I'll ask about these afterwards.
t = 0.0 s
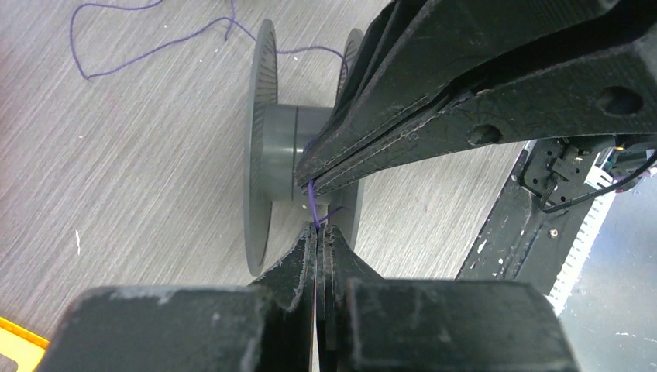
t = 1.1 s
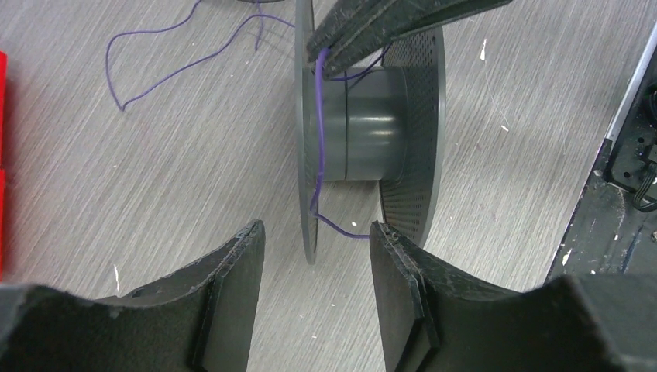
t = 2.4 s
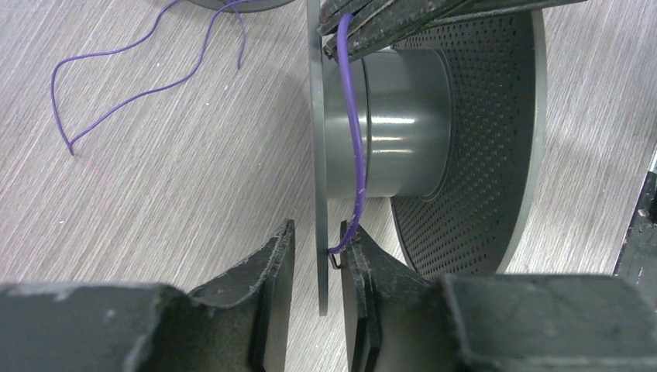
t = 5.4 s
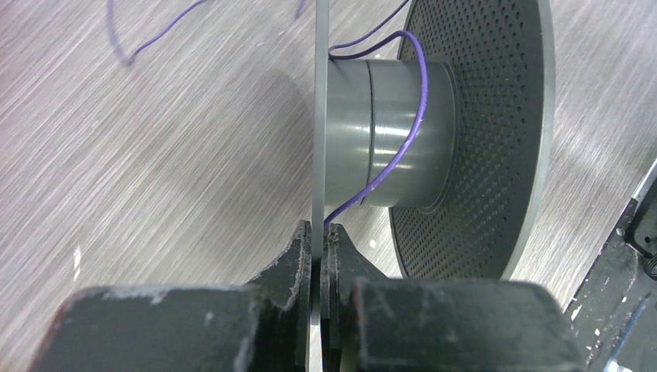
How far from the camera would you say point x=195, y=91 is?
Approximately 0.286 m.
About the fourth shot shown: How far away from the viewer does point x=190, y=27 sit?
Approximately 0.290 m.
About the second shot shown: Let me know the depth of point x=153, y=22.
Approximately 0.368 m.
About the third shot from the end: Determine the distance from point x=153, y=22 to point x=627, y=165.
Approximately 0.519 m.
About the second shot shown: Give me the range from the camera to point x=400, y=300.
Approximately 0.092 m.
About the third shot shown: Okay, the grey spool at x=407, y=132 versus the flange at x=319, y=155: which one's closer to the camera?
The flange.
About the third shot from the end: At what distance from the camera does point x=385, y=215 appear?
Approximately 0.286 m.
